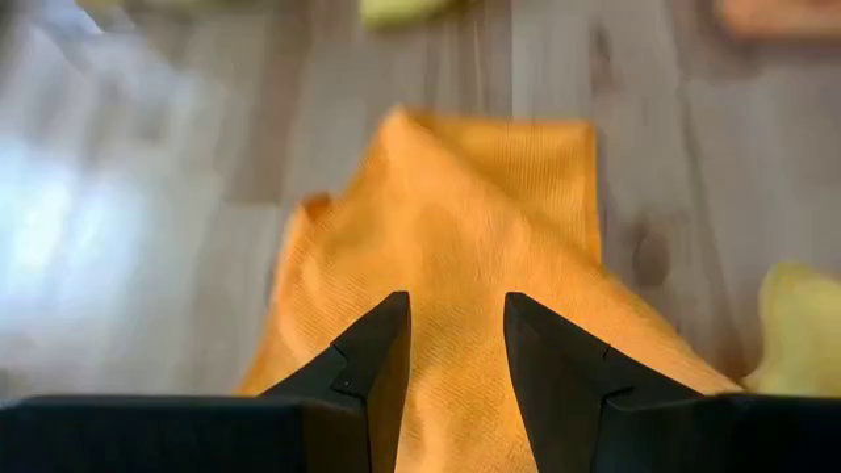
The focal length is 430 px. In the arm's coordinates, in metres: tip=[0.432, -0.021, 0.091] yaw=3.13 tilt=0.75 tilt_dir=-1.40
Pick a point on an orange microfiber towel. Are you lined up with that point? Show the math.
Orange microfiber towel: at (460, 225)
Going straight down, the gripper lands at: (479, 353)
Offset right in the picture ≈ -0.007 m
Offset up in the picture ≈ 0.058 m
Picture right, in the arm's axes = (cos(yaw), sin(yaw)) = (cos(3.13), sin(3.13)) = (-1.000, 0.012)
Picture up, in the arm's axes = (-sin(yaw), cos(yaw)) = (-0.012, -1.000)
Move = offset right × picture right + offset up × picture up = -0.007 × (-1.000, 0.012) + 0.058 × (-0.012, -1.000) = (0.006, -0.058) m
New position = tip + move = (0.432, -0.021) + (0.006, -0.058) = (0.438, -0.079) m
Length of the move = √(0.006² + (-0.058)²) = 0.058 m
Lined up (within 0.02 m)? 0.058 ≥ 0.02, so no
